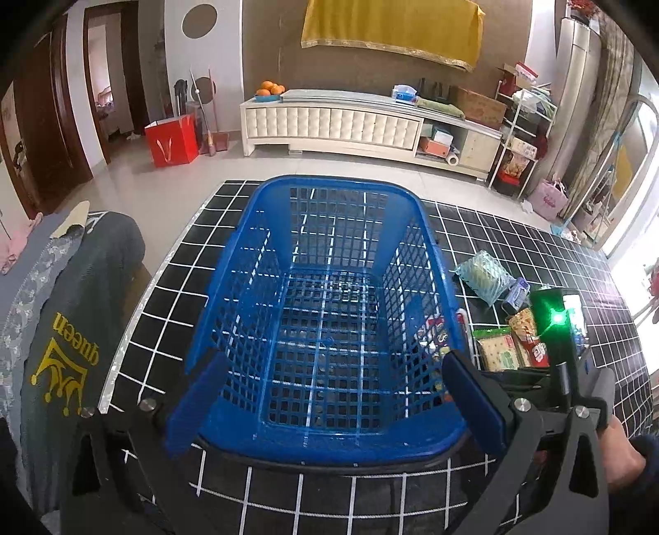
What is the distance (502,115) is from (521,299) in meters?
1.621

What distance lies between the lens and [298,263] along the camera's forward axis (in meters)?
0.351

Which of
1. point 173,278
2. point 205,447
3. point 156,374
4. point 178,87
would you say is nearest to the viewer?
point 205,447

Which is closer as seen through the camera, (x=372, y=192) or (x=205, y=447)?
(x=205, y=447)

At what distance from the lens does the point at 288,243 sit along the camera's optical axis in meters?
0.315

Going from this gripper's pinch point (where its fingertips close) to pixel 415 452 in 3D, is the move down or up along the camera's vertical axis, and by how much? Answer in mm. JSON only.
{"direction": "down", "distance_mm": 56}

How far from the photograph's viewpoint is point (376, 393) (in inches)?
9.58

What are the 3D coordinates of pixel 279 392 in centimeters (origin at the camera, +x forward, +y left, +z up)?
(23.9, 5.7, -12.1)

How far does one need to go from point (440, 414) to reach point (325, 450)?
0.275ft

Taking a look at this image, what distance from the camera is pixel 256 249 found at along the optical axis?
0.783ft

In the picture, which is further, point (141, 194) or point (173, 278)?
point (141, 194)

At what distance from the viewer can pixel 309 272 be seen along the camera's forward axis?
0.344 m

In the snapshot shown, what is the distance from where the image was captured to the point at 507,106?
3.598 ft

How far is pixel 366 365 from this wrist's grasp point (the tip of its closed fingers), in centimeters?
15.2

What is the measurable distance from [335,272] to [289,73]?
1764mm

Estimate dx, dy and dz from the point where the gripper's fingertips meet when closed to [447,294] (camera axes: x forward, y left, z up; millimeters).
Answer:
(42, -84, 21)

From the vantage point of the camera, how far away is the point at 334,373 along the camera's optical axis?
0.844ft

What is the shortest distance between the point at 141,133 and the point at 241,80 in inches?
78.08

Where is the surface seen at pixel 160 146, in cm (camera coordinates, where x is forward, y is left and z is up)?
(130.7, 124.2, 93.0)

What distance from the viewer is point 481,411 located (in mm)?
67

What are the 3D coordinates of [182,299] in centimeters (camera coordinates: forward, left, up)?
(29.6, 20.4, -3.1)

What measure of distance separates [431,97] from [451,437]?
6.324 ft

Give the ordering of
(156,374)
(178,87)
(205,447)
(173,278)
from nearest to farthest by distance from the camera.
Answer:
(205,447)
(156,374)
(173,278)
(178,87)

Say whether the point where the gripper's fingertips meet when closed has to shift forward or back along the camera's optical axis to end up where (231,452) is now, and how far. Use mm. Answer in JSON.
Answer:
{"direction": "back", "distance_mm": 31}

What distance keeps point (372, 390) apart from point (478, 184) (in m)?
1.775

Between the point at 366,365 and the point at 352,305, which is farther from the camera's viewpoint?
the point at 352,305

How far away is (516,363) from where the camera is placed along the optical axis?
252mm
